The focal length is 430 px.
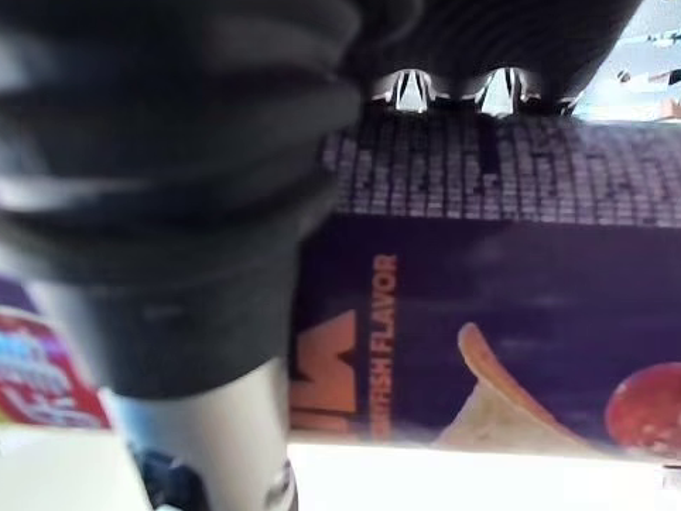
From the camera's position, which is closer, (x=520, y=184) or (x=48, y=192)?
(x=48, y=192)

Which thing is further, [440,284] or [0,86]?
[440,284]

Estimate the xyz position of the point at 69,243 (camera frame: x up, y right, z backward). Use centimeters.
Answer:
(0.1, -3.1, -5.1)

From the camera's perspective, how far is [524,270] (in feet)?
0.226

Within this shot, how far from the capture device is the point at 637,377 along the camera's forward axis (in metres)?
0.070

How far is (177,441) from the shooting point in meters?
0.065

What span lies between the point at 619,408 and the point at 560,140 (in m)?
0.051

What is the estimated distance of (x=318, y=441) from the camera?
8.5cm

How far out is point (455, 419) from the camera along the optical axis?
78 millimetres

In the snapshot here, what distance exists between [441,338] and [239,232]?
39 millimetres

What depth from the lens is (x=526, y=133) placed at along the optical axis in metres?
0.082

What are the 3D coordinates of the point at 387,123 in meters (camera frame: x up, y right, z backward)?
(0.025, 0.009, -0.084)

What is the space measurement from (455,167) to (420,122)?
0.014 metres

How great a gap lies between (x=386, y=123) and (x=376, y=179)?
0.015 m

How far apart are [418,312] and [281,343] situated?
23mm

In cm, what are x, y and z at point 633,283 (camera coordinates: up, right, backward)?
(-0.4, 4.8, -6.7)

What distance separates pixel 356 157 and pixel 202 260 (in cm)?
3.8

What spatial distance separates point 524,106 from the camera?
0.310 feet

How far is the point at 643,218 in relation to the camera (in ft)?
0.225

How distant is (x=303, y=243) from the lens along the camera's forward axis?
2.81 inches

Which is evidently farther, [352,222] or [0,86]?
[352,222]
